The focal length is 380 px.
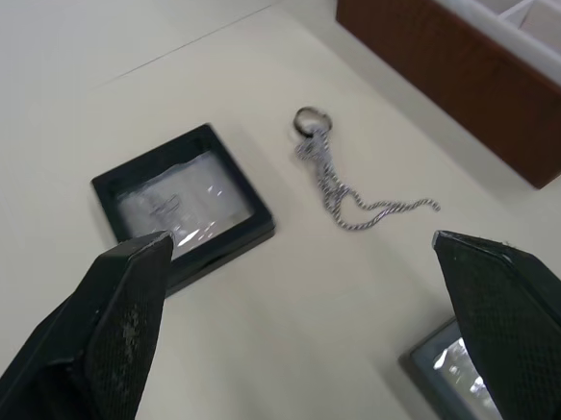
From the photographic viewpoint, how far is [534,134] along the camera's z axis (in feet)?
0.589

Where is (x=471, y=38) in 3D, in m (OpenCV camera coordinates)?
(0.092, -0.082, 0.181)

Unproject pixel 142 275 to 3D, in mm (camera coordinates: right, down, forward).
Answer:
(-29, 14, 79)

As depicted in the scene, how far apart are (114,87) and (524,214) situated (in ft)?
0.841

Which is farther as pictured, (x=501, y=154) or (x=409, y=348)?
(x=501, y=154)

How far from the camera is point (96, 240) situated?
0.646 ft

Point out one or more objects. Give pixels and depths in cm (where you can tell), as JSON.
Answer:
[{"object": "display cases", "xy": [184, 207], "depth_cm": 20.0}, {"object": "chains", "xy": [328, 185]}]

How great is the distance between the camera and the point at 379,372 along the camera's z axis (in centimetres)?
16.0

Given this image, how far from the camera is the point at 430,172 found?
20.6 cm

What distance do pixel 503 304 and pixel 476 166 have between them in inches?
6.04

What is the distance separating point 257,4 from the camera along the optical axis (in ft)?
0.934

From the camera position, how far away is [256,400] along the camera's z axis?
0.156 meters

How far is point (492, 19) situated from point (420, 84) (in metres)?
0.056

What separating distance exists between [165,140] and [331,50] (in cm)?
12.6

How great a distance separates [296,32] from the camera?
0.266 metres

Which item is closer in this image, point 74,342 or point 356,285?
point 74,342

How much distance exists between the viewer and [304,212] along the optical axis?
19.8 centimetres

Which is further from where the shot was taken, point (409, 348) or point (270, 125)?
point (270, 125)
